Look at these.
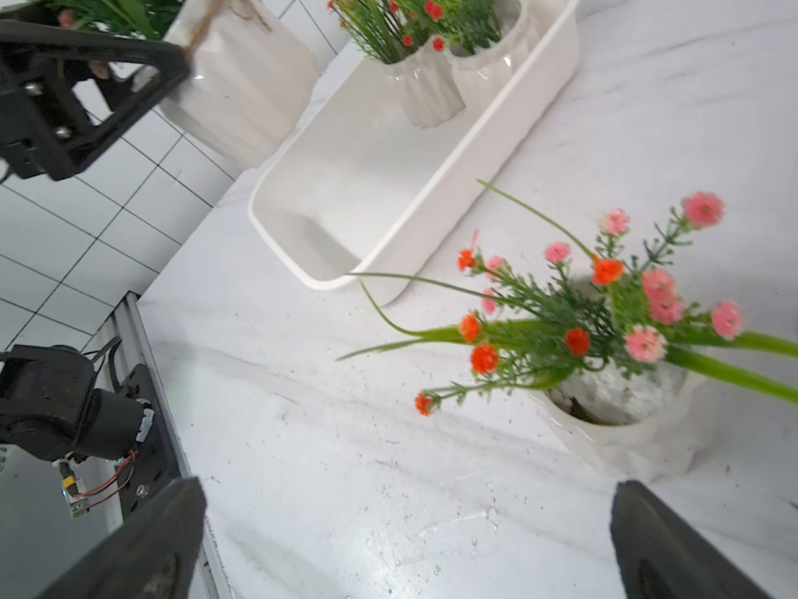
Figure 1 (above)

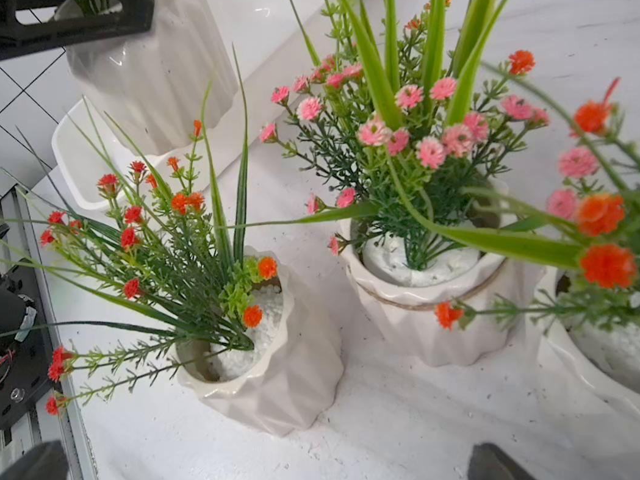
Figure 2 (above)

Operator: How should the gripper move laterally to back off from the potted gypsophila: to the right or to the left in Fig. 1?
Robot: left
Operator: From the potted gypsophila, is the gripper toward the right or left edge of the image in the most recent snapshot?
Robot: right
